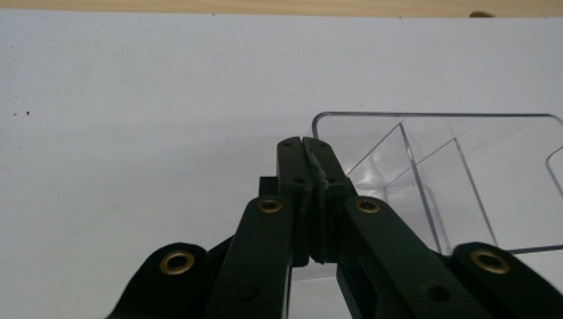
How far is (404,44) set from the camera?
0.291m

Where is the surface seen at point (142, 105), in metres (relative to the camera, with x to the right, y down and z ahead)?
(-0.105, -0.041, 0.217)

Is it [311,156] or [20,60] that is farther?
[20,60]

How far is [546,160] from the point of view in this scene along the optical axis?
0.864 ft

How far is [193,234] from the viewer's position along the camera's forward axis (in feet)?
0.609

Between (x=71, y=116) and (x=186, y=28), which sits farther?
(x=186, y=28)

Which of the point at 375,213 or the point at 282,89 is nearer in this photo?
the point at 375,213

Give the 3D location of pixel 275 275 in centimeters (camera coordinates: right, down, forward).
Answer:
(-0.1, 2.1, 5.3)

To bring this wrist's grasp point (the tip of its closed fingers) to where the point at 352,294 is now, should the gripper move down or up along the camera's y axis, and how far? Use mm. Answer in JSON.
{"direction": "down", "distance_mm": 32}

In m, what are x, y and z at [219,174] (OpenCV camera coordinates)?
(-0.044, 0.011, 0.204)

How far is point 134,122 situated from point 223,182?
3.14 inches

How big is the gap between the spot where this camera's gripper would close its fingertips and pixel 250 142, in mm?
113

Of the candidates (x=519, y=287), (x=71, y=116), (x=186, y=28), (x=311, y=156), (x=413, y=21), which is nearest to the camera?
(x=519, y=287)

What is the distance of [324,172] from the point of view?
3.49 inches

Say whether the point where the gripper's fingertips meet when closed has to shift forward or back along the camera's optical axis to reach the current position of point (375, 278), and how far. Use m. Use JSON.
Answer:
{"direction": "back", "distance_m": 0.053}

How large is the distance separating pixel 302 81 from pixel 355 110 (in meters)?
0.052

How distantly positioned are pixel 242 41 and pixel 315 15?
0.277 feet

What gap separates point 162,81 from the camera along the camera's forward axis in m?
0.228

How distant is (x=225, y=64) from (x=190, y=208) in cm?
12.5

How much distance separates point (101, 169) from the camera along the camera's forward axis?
0.193 m

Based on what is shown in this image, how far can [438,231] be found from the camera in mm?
215

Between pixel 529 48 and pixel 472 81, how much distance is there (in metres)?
0.107

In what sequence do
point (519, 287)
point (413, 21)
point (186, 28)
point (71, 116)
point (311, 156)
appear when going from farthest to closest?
1. point (413, 21)
2. point (186, 28)
3. point (71, 116)
4. point (311, 156)
5. point (519, 287)

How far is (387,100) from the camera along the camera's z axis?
10.13 inches

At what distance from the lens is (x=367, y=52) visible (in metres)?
0.277

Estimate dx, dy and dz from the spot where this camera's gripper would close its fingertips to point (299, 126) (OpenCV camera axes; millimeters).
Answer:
(4, -28, 119)

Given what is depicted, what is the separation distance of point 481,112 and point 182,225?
0.926 feet
